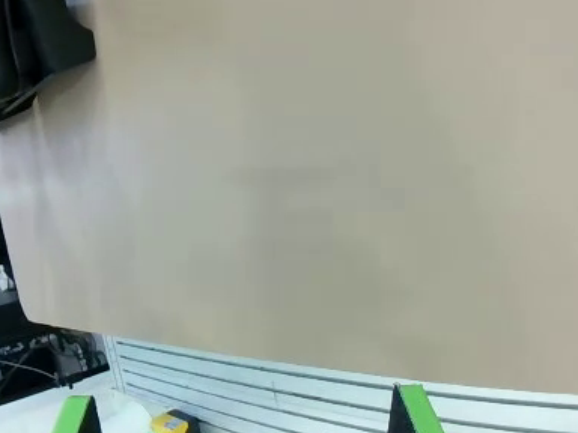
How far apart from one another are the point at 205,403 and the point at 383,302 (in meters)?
0.557

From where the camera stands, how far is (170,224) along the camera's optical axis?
59.0 centimetres

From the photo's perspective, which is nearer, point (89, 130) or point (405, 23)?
point (405, 23)

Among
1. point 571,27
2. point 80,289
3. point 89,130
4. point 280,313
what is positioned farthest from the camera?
point 80,289

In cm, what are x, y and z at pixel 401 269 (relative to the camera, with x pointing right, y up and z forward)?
(8.3, -3.9, 39.5)

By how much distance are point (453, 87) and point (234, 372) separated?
1.910 feet

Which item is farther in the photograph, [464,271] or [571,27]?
[464,271]

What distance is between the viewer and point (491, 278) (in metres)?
0.346

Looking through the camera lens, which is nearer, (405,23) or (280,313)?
(405,23)

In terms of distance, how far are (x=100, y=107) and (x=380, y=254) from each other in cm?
42.9

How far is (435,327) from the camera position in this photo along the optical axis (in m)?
0.382

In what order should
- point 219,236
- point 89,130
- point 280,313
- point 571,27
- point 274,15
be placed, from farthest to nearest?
1. point 89,130
2. point 219,236
3. point 280,313
4. point 274,15
5. point 571,27

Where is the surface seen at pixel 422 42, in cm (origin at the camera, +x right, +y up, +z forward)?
(9.1, 11.7, 35.0)

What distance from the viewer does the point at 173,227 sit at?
0.587m

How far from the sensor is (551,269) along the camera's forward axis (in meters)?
0.315

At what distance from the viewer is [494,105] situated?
12.75 inches

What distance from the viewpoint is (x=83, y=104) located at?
68.7cm

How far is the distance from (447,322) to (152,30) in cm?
41.6

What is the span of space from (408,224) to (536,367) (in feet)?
0.442

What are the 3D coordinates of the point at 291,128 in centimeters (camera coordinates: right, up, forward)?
(0.2, 7.2, 44.5)

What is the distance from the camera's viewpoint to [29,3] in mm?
577

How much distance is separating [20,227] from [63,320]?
0.218m

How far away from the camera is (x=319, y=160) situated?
431 millimetres
